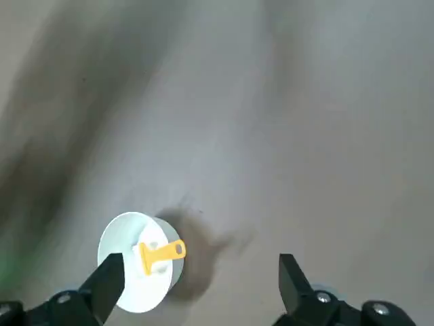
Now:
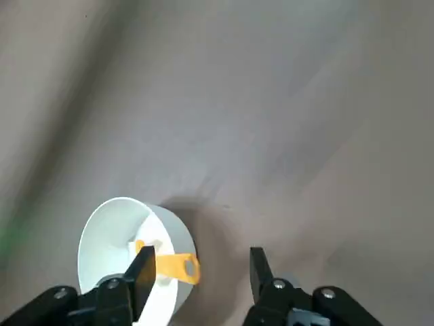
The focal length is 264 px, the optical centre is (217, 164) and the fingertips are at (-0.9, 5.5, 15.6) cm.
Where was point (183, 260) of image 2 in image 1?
[175, 244]
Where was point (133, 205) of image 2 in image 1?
[137, 216]
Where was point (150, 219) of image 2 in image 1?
[148, 226]
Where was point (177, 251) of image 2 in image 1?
[170, 241]
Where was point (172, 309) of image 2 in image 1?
[168, 287]
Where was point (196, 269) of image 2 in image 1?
[184, 247]
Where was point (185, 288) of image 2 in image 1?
[177, 267]
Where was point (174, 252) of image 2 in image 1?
[168, 242]
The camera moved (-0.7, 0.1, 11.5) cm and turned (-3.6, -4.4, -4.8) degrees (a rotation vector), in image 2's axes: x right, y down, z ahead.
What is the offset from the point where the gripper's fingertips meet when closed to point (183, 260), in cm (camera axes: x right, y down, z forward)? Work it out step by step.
Match in image 1: (175, 244)
Lens distortion: small
Corrected for the turn = (175, 244) rotated by (3.6, 4.4, 4.8) degrees = (190, 223)
Parallax in y = 223 − 260 = -37 px
Pixels from centre = 223 − 164 = 59 px
Depth = (focal length × move down − pixels from centre × move ahead) / parallax = (264 × 0.1 − 59 × 11.5) / (-37) = (26.4 − 678.5) / (-37) = -652.1 / (-37) = 17.6 cm
Right of the camera = (x − centre x) × depth / focal length = (183 − 217) × 17.6 / 264 = -2.3 cm
Down from the camera = (y − centre y) × depth / focal length = (260 − 164) × 17.6 / 264 = 6.4 cm
From the fingertips = (right, down, depth) − fingertips = (-2.3, 6.4, 17.6) − (-0.9, 5.5, 15.6) = (-1.4, 0.9, 2.0) cm
Between the fingers? no
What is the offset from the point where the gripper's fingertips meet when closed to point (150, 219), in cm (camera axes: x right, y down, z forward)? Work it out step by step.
Match in image 1: (148, 226)
Lens distortion: small
Corrected for the turn = (148, 226) rotated by (3.6, 4.4, 4.8) degrees = (166, 203)
Parallax in x = 166 − 150 = 16 px
Pixels from centre = 166 − 217 = -51 px
Depth = (focal length × move right − pixels from centre × move ahead) / parallax = (264 × (-0.7) − (-51) × 11.5) / 16 = (-184.8 − (-586.5)) / 16 = 401.7 / 16 = 25.1 cm
Right of the camera = (x − centre x) × depth / focal length = (150 − 217) × 25.1 / 264 = -6.4 cm
Down from the camera = (y − centre y) × depth / focal length = (219 − 164) × 25.1 / 264 = 5.2 cm
From the fingertips = (right, down, depth) − fingertips = (-6.4, 5.2, 25.1) − (-0.9, 5.5, 15.6) = (-5.5, -0.3, 9.5) cm
Between the fingers? no
